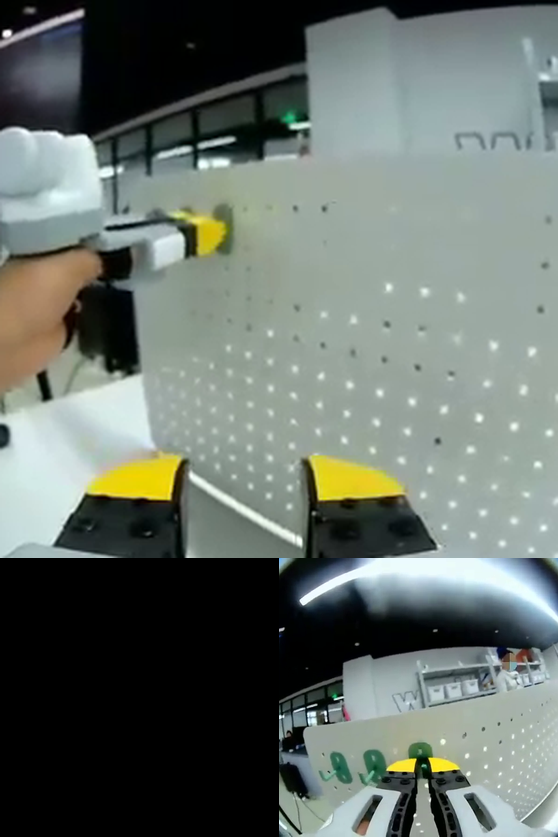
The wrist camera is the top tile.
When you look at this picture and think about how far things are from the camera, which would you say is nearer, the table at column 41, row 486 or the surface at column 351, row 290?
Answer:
The surface at column 351, row 290
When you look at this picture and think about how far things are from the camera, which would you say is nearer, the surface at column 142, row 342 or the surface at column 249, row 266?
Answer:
The surface at column 249, row 266
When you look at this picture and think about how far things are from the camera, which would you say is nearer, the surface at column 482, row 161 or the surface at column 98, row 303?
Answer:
The surface at column 482, row 161
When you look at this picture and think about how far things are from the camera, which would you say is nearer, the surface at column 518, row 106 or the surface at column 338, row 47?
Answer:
The surface at column 518, row 106
